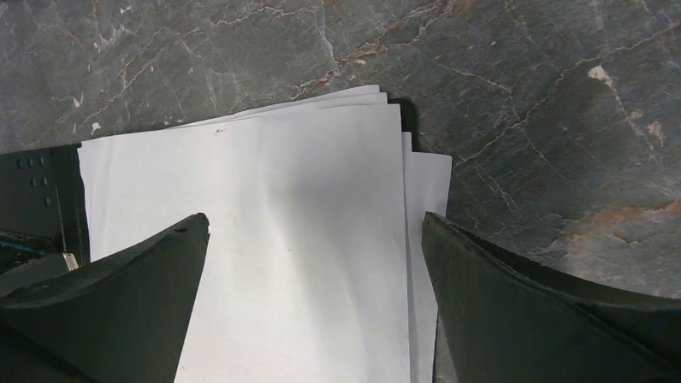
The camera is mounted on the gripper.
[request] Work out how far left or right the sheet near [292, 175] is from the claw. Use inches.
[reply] left 0.4 inches
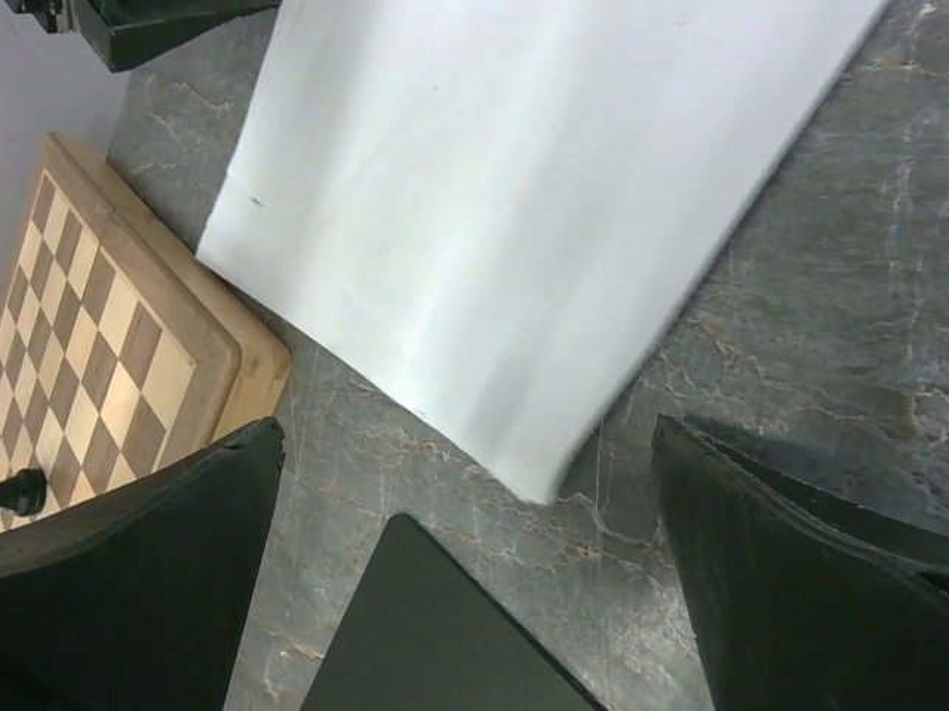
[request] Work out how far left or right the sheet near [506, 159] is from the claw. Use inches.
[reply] right 0.5 inches
